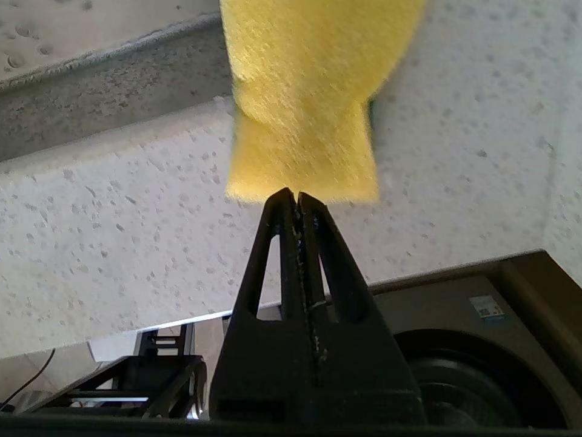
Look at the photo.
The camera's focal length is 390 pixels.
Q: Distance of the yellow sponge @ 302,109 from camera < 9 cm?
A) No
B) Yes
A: A
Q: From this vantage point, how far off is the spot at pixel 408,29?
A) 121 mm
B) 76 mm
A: A
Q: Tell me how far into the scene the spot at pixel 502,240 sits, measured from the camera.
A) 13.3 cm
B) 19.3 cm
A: B
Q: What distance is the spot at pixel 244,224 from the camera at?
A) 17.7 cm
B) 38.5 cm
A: A
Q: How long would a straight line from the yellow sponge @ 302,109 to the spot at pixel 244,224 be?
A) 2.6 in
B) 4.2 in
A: A
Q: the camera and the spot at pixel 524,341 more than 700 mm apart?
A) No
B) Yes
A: B
